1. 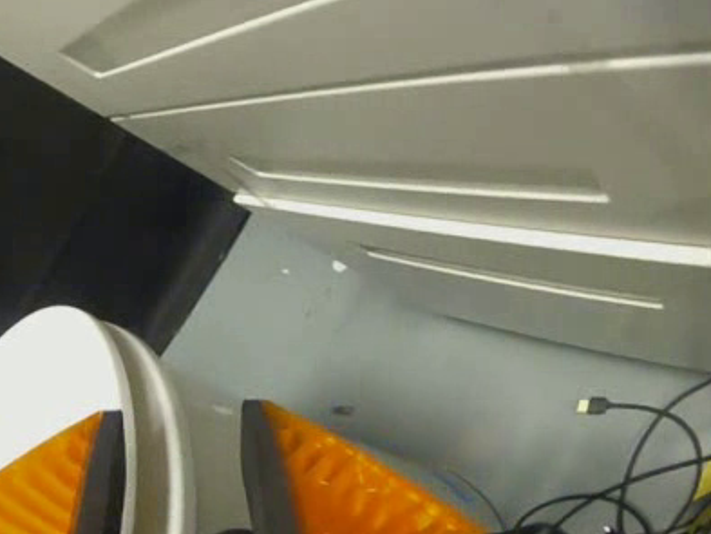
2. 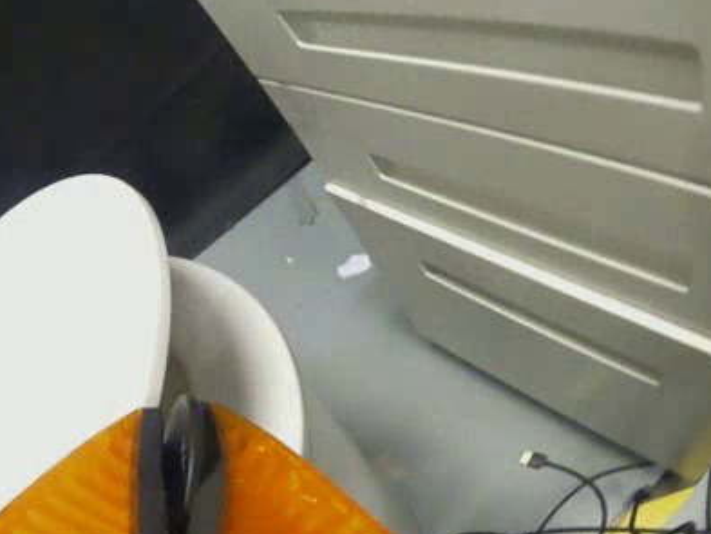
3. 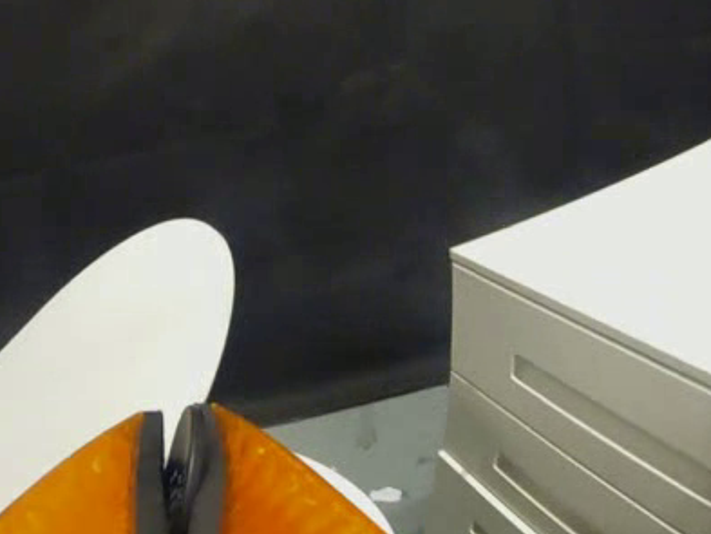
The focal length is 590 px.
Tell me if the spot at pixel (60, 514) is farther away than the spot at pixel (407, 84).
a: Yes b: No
b
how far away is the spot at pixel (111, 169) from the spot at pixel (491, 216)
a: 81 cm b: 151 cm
a
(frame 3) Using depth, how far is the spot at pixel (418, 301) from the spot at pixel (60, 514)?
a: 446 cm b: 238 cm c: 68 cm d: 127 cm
d
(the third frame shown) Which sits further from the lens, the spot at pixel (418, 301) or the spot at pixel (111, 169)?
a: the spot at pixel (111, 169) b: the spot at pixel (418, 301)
b
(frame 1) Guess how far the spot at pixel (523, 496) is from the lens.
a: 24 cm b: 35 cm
b
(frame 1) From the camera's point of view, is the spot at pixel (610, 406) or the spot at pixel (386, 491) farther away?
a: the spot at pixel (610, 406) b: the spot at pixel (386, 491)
a
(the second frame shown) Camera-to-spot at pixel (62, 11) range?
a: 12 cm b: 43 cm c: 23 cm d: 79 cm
d
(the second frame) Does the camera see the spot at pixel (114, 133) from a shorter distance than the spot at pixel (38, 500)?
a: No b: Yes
a
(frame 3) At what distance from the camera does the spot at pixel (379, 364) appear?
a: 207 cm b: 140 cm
b
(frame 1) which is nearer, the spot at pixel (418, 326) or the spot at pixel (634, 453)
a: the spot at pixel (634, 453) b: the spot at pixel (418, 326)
a
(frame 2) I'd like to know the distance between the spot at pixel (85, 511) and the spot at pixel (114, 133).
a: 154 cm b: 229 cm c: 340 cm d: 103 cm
d
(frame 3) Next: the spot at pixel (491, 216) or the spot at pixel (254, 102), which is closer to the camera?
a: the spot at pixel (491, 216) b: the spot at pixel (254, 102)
b
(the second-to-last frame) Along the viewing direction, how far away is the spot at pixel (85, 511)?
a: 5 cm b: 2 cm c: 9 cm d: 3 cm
c
